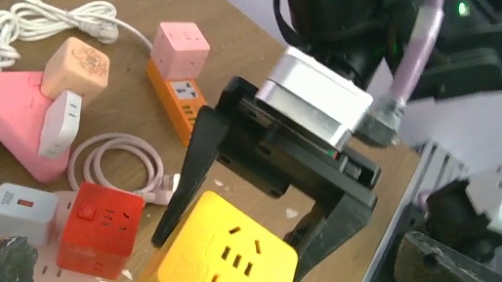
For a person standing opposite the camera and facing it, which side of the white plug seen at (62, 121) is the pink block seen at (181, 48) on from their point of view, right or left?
Left.
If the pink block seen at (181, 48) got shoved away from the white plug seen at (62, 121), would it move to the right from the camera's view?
Yes.
